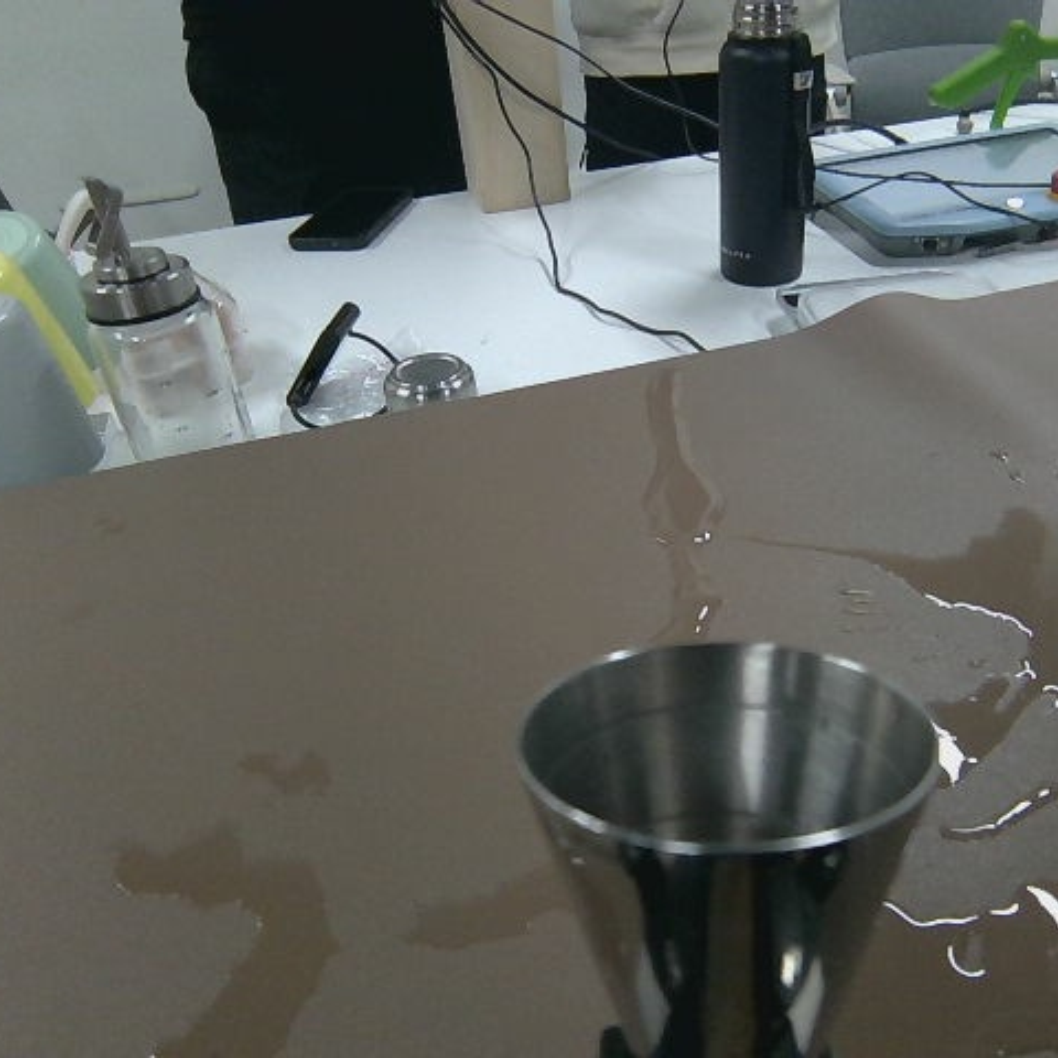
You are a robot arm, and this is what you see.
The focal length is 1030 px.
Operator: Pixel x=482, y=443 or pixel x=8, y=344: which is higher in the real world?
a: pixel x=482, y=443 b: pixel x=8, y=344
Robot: b
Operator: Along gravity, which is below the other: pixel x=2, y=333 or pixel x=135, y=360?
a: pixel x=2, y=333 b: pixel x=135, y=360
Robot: b
